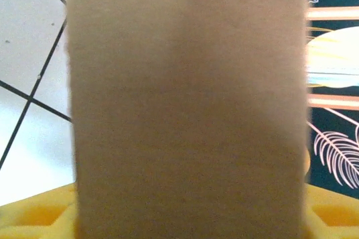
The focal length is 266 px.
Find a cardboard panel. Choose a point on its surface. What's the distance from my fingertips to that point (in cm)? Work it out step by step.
Where the fingertips would meet: pixel (184, 184), depth: about 9.4 cm
Cardboard panel: pixel (182, 86), depth: about 5.5 cm
Ahead = object depth - fingertip depth = 5.5 - 9.4 = -3.9 cm
Right of the fingertips: about -0.1 cm
Down from the fingertips: about -3.4 cm
Distance = sqrt(ahead^2 + right^2 + down^2) = sqrt((-3.9)^2 + (-0.1)^2 + (-3.4)^2) = 5.2 cm
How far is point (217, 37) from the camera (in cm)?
5.4
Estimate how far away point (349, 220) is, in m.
0.06
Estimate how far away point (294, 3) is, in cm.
5.3
